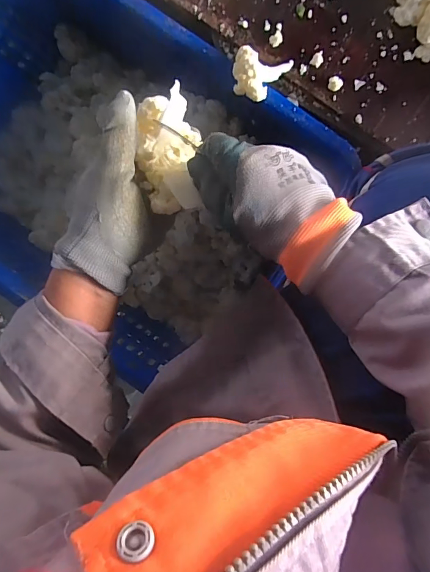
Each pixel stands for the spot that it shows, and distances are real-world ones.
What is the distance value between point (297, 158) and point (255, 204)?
0.05 metres

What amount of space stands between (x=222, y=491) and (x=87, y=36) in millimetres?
695

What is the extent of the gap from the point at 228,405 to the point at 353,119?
307 millimetres

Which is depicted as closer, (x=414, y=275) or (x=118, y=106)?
(x=414, y=275)

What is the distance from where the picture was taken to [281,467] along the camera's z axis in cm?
15.4

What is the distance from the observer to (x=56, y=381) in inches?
11.57

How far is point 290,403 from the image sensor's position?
0.29 m

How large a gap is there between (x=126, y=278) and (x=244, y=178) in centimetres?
13.2

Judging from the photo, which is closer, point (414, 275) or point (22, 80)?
point (414, 275)

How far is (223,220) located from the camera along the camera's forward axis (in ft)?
0.97

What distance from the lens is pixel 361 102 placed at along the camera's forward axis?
384mm

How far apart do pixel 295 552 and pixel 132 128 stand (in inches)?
11.21

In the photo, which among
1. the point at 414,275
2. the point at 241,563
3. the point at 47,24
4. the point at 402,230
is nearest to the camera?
the point at 241,563

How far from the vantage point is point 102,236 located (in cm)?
29.7

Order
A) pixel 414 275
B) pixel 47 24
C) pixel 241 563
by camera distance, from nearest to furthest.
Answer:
pixel 241 563
pixel 414 275
pixel 47 24

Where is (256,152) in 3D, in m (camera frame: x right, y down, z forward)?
(0.030, -0.097, 0.277)

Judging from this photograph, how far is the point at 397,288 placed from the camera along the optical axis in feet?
0.81

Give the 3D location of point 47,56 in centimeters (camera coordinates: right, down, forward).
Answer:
(-26.7, -36.6, 60.6)

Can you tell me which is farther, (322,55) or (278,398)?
(322,55)

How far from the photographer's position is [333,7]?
374 mm

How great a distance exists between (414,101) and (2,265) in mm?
508

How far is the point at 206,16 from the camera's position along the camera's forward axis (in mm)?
386

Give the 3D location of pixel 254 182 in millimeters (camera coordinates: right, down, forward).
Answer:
(28, -74, 273)
